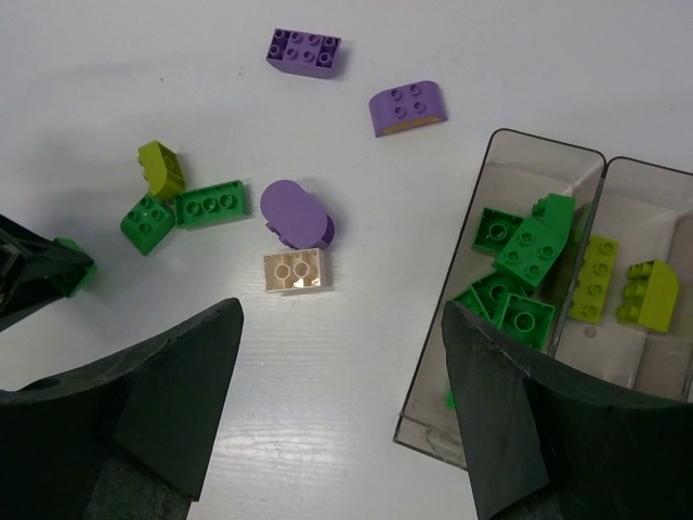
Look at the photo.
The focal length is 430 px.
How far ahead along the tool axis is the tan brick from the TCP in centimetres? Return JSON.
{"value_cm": 13.1}
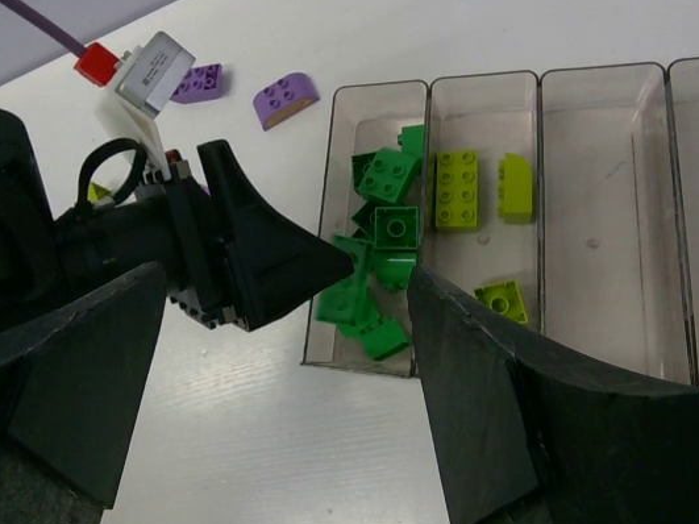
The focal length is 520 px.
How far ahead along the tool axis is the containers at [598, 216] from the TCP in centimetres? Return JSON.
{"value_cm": 16.6}
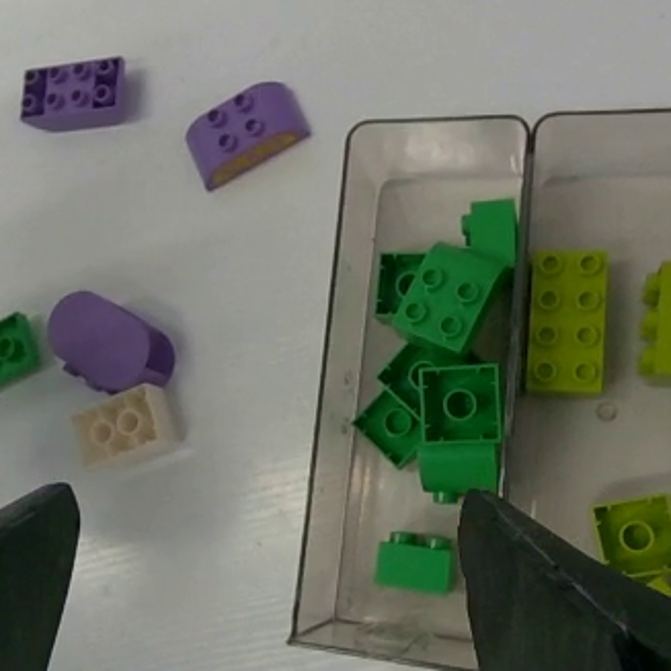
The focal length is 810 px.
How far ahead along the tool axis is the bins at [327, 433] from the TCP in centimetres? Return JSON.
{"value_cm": 13.3}
